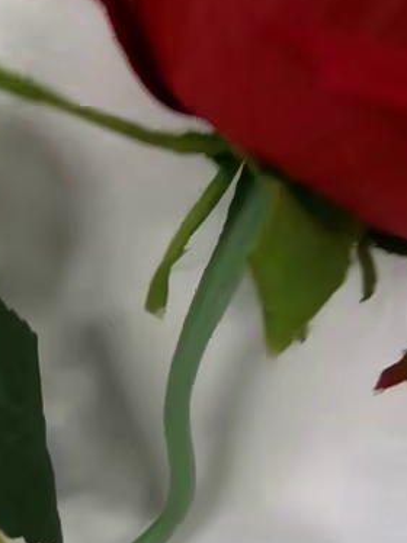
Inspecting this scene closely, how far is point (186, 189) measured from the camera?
0.345 feet

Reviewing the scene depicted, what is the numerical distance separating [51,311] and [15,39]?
0.163ft

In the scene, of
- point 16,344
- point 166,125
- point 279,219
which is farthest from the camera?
point 166,125

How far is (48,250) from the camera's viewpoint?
0.106 meters

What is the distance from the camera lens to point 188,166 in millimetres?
105

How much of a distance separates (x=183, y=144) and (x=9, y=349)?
4.8 cm

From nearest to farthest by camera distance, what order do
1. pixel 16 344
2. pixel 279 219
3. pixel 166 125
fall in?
pixel 279 219 < pixel 16 344 < pixel 166 125

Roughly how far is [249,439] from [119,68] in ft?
0.235

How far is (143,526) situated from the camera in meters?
0.107

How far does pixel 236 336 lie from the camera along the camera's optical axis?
4.17 inches

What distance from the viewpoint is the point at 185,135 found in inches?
4.12

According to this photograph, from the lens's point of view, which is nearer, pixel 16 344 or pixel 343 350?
pixel 16 344

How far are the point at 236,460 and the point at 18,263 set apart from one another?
5.6 cm

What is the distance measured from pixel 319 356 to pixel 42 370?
0.171 ft

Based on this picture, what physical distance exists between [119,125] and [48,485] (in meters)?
0.063

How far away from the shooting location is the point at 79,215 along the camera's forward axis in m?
0.106

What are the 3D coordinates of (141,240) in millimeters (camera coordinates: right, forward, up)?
(-11, 106, 6)

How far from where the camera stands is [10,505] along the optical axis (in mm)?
71

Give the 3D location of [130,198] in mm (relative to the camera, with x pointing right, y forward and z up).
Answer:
(-13, 106, 13)

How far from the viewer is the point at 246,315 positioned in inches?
4.17

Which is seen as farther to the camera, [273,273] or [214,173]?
[214,173]

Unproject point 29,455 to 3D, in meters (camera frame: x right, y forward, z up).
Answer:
(-0.025, 0.078, -0.027)

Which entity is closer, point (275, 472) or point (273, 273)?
point (273, 273)
